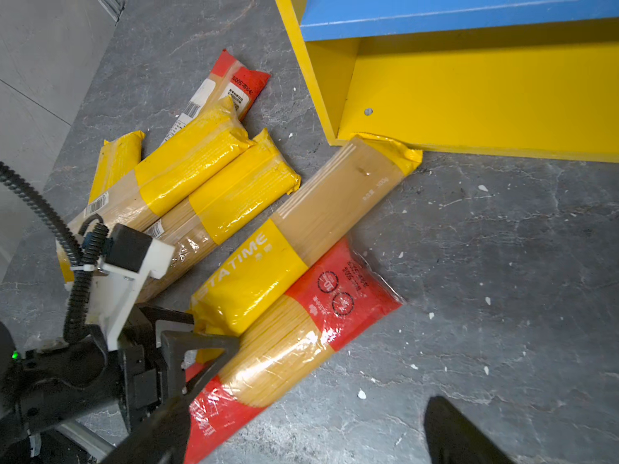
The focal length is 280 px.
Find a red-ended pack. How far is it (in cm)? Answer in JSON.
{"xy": [340, 299], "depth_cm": 26.5}
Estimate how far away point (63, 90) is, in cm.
59.2
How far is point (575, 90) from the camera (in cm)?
26.4
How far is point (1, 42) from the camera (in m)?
0.500
